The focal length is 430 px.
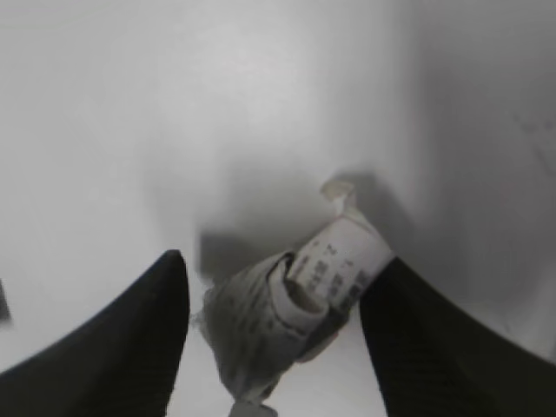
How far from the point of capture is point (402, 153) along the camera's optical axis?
11.3 cm

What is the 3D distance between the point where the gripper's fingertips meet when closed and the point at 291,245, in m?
0.012

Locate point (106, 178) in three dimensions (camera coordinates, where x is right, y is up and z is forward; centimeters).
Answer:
(-5.1, 0.4, 12.7)

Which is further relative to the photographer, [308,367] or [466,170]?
[308,367]

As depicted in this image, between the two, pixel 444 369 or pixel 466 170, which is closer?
pixel 444 369

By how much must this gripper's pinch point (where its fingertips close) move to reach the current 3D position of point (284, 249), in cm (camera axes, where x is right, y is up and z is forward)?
(0.3, 0.9, 0.4)

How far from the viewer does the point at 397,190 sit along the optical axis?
11.5cm

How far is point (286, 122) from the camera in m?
0.114

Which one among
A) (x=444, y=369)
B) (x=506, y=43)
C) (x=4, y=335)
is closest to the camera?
(x=444, y=369)

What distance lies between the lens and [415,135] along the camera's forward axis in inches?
4.36

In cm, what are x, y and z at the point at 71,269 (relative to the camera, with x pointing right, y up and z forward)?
(-6.7, -2.5, 13.8)

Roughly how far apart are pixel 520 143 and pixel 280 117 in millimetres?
61

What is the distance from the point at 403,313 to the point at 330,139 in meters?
0.049

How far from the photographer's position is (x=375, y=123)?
111mm

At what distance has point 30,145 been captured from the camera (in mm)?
127

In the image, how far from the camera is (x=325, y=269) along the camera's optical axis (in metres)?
0.093

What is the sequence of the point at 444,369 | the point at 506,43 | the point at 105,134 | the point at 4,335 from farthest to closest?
1. the point at 4,335
2. the point at 105,134
3. the point at 506,43
4. the point at 444,369

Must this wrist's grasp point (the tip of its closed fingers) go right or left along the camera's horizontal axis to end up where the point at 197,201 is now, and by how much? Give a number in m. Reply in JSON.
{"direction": "left", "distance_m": 0.023}

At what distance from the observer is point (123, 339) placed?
0.076 m

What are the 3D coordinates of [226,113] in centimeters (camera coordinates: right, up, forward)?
(-1.5, 2.2, 11.6)

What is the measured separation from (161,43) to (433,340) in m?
0.095

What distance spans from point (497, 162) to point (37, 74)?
0.415 ft

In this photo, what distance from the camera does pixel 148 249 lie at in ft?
0.432

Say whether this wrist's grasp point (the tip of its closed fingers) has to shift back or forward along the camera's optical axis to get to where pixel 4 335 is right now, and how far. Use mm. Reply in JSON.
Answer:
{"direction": "forward", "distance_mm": 28}

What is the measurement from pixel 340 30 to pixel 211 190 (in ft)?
0.182

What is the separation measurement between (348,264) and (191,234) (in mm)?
55

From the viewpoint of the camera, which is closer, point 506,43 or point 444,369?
point 444,369
